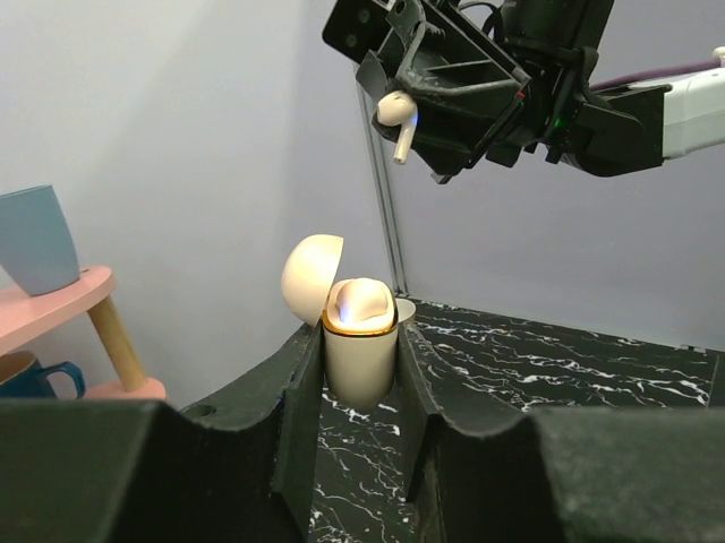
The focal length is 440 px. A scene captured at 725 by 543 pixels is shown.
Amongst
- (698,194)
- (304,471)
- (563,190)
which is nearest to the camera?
(304,471)

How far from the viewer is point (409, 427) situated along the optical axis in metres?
0.095

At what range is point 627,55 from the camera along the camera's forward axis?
675 millimetres

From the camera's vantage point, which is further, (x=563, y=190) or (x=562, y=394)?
(x=563, y=190)

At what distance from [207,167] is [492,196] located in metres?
0.562

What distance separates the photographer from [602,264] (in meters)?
0.832

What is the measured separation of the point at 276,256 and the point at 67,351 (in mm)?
396

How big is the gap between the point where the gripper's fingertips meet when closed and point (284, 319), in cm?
81.0

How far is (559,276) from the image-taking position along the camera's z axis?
35.39 inches

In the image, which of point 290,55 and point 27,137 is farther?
point 290,55

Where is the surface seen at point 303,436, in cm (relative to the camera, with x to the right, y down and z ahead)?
(-1.3, 3.3, 9.0)

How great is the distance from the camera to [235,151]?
797mm

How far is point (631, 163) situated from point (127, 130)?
662 millimetres

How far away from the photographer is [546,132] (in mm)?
333

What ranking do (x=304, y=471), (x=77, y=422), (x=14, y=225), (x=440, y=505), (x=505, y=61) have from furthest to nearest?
1. (x=14, y=225)
2. (x=505, y=61)
3. (x=304, y=471)
4. (x=440, y=505)
5. (x=77, y=422)

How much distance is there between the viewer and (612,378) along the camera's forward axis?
2.305 feet

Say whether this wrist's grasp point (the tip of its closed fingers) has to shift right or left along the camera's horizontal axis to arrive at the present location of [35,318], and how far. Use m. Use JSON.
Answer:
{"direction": "left", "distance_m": 0.301}

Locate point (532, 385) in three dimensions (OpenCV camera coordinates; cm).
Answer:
(27.8, 18.1, 72.4)

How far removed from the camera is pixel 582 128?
0.315 metres

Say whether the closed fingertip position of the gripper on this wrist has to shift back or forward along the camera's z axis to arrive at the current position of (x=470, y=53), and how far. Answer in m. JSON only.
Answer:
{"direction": "forward", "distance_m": 0.098}

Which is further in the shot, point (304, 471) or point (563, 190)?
point (563, 190)

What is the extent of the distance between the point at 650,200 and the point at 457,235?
0.392m

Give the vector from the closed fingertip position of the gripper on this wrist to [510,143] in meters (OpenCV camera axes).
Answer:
(0.113, -0.121, 0.186)

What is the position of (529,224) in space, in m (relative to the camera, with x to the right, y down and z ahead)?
(0.336, -0.104, 0.894)

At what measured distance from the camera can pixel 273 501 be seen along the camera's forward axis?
0.210 ft

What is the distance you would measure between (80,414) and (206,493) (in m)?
0.018

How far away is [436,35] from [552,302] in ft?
2.592
